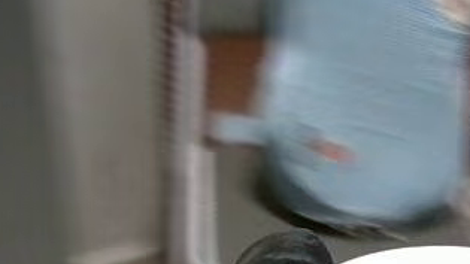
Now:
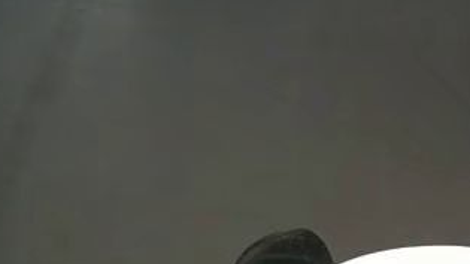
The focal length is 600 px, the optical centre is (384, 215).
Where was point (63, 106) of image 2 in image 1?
out of view
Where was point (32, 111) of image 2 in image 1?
out of view
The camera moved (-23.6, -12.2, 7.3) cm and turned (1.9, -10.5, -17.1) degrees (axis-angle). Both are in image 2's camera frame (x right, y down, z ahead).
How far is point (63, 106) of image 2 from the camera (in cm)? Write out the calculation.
Same point in image 1: out of view, so can't triangulate
Estimated depth: about 24.9 cm
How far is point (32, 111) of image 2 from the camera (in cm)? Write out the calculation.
Same point in image 1: out of view, so can't triangulate
Estimated depth: about 24.5 cm
